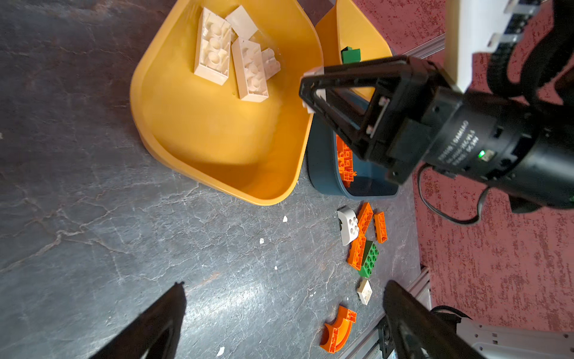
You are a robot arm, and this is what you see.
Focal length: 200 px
Is the green lego at (371, 252) found on the right side of the jaws from the camera's view? (yes/no) -> yes
What advance is still needed to bring the fingertips level with the green lego at (371, 252) in cm? -> Estimated 24.4 centimeters.
